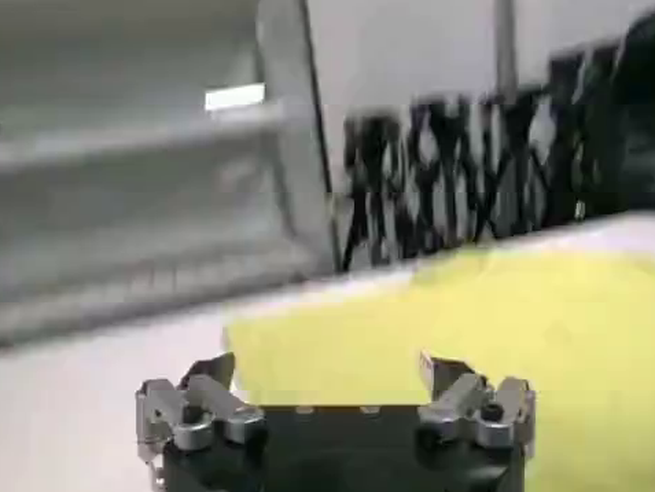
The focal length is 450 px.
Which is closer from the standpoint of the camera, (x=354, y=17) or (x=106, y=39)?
(x=106, y=39)

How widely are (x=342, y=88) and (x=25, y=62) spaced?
3.294 feet

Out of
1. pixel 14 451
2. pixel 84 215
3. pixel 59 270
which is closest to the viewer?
pixel 14 451

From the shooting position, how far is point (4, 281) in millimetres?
1002

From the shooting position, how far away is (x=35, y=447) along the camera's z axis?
403 mm

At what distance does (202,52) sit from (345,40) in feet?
1.820

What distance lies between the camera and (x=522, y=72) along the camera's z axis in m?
1.936

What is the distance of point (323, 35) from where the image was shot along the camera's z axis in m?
1.605

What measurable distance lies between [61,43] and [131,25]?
0.645ft

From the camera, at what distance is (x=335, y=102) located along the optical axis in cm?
166.8

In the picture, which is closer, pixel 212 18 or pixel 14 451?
pixel 14 451

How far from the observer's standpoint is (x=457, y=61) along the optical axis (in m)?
1.829

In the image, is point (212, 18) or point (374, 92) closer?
point (212, 18)

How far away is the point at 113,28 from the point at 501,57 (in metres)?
1.474

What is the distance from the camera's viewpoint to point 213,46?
4.422 feet

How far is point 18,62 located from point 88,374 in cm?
109.2

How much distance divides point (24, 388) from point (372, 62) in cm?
155.2

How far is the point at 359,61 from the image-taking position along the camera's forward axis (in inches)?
66.06

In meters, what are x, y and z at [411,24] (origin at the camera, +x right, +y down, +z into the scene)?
(0.310, -0.829, 1.722)

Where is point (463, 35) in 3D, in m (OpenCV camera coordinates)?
(0.528, -0.824, 1.810)

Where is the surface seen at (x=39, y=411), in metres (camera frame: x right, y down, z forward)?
(-0.307, 0.176, 0.458)

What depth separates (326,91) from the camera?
5.421 feet

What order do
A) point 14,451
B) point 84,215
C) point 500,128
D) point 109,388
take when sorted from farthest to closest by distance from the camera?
1. point 500,128
2. point 84,215
3. point 109,388
4. point 14,451
